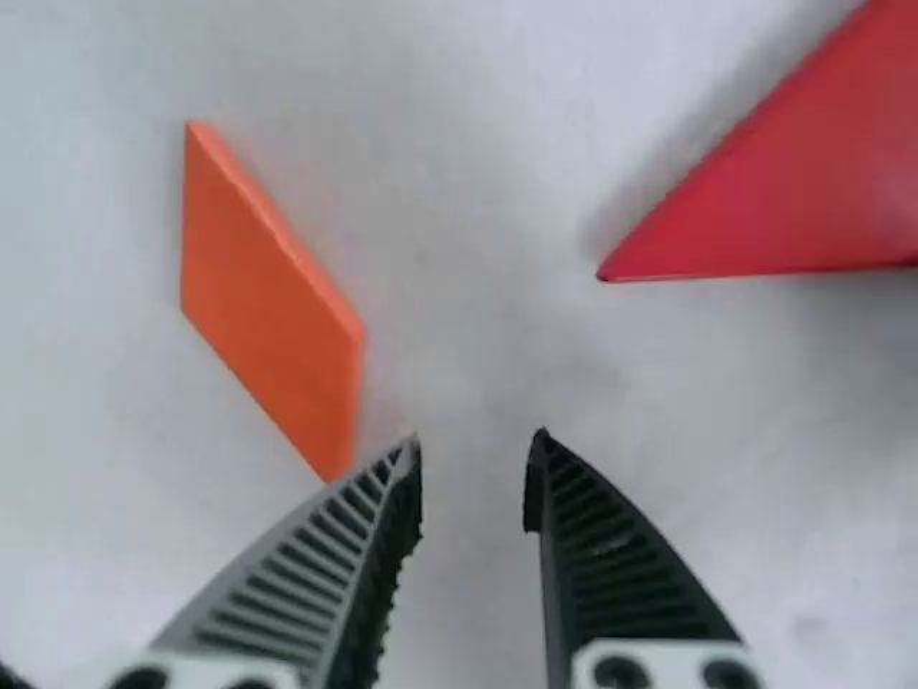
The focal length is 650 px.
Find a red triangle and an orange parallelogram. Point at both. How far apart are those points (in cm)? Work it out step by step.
Red triangle: at (803, 185), depth ~ 11.8 cm
Orange parallelogram: at (266, 300), depth ~ 12.6 cm
Gap across the image ~ 10.2 cm
Depth gap = 12.6 - 11.8 = 0.8 cm
Straight-line distance = sqrt(gap across the image**2 + depth gap**2) = sqrt(10.2**2 + 0.8**2) = 10.2 cm
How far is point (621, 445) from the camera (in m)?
0.138
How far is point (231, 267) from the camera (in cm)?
12.4
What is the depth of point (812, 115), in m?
0.114
